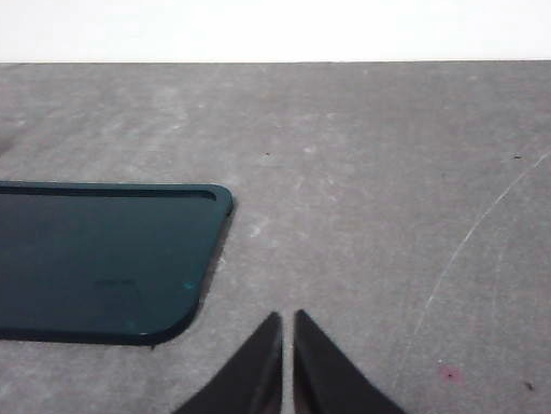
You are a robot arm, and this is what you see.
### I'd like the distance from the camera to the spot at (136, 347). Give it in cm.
Maybe 27.1cm.

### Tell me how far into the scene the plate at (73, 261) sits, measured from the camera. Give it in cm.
Maybe 33.4cm.

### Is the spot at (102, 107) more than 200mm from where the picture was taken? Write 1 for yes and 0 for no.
1

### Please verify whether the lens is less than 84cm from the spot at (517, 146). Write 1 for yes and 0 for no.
1

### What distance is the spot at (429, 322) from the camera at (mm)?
Looks like 274mm.

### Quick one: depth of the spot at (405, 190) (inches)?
15.5in.

